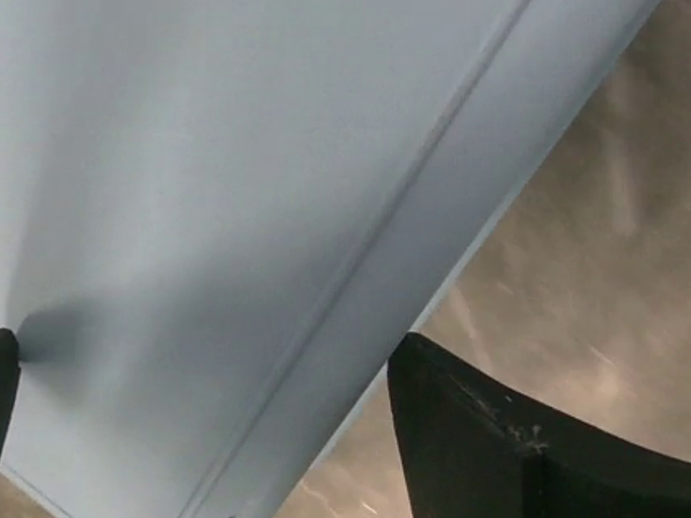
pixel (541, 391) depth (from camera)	8.0 inches
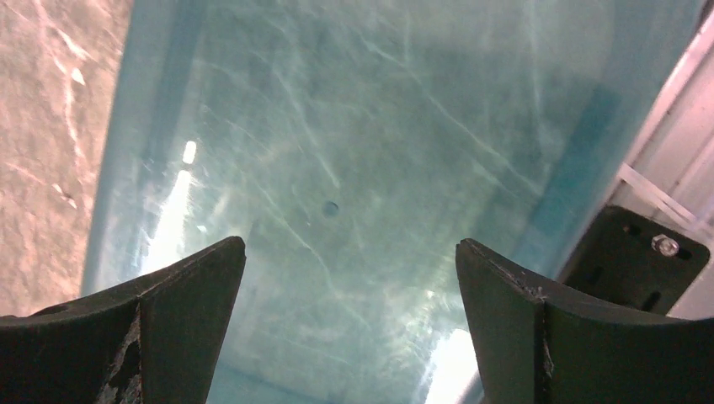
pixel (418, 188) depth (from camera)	9.1 inches
